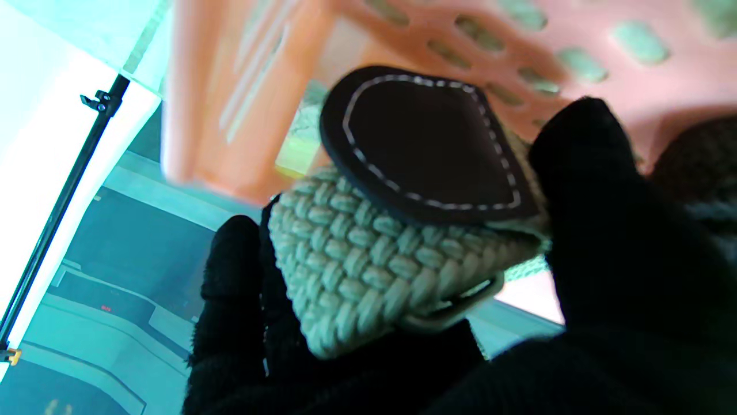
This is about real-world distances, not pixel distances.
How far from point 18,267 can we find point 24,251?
27 mm

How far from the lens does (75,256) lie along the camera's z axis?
517 mm

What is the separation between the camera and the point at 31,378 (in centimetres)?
48.7

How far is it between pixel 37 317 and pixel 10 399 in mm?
130

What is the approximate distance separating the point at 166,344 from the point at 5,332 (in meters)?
0.250

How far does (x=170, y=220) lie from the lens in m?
0.528

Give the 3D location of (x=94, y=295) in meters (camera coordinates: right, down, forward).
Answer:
(-0.449, 0.145, 0.509)

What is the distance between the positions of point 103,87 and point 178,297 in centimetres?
38.3

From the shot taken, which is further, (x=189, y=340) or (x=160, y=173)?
(x=160, y=173)

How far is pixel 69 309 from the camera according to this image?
505 mm

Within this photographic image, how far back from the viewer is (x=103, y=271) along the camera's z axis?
514 mm

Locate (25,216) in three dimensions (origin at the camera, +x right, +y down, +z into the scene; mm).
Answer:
(-551, 14, 496)

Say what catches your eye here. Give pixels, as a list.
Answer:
- roll (369, 260)

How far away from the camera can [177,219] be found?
0.528 m

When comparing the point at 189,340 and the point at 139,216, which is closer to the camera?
the point at 189,340

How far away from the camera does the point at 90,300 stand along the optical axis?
0.508 meters

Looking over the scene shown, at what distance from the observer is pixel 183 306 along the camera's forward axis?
49.9 cm
